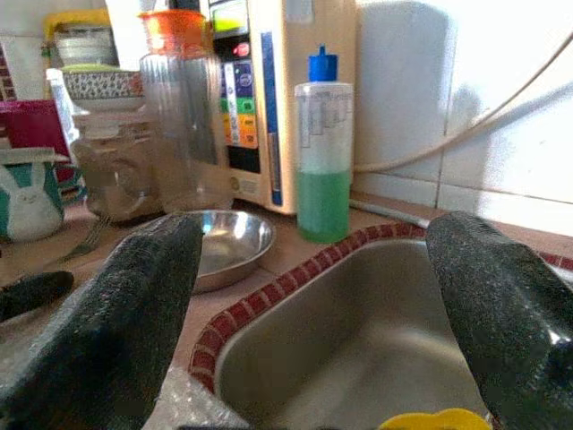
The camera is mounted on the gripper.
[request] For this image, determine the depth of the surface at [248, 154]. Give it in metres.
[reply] Approx. 0.446 m.
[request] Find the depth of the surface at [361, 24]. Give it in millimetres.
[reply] Approx. 492 mm.
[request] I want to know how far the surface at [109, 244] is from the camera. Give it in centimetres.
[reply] Approx. 42.3 cm.
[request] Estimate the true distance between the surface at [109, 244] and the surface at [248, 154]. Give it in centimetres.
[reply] Approx. 19.6 cm.
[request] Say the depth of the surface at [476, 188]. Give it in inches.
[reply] Approx. 17.7 in.
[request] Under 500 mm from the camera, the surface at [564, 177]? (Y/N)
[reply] Y.
